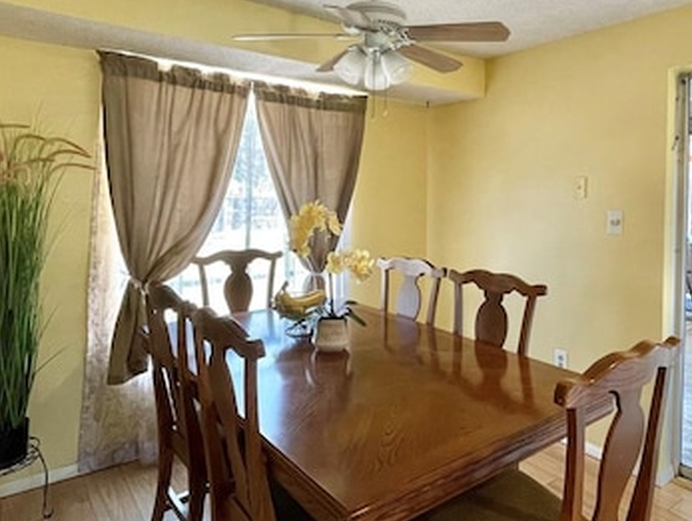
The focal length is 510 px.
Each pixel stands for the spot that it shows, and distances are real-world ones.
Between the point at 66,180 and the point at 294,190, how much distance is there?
1.21 m

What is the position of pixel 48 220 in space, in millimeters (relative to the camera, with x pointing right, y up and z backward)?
(-1428, 228, -2749)

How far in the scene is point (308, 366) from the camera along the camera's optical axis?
6.64 feet

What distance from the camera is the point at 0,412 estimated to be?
2.47 m

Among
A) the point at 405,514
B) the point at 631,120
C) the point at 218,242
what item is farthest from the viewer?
the point at 218,242

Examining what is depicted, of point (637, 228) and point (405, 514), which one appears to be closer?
point (405, 514)

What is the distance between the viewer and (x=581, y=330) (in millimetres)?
2974

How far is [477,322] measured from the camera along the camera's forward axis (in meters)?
2.32

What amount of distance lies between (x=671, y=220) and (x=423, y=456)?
1.99m

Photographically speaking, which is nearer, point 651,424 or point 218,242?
point 651,424

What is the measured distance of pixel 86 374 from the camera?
2.94 metres

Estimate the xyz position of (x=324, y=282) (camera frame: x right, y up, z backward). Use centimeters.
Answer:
(-8, -8, -242)

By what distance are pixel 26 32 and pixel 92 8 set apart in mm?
434

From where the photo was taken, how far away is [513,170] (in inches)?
131

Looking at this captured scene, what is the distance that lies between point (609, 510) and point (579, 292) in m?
1.98

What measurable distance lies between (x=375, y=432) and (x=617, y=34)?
249cm

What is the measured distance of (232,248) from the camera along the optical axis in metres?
3.29

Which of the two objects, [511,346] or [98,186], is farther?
[511,346]

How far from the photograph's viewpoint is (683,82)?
237cm

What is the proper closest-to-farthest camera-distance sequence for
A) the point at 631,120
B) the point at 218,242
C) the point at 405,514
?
the point at 405,514, the point at 631,120, the point at 218,242

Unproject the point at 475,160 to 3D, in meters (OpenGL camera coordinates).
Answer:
(0.97, 0.74, -3.61)

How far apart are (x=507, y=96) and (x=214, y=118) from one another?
1902mm

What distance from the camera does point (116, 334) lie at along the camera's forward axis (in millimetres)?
2889
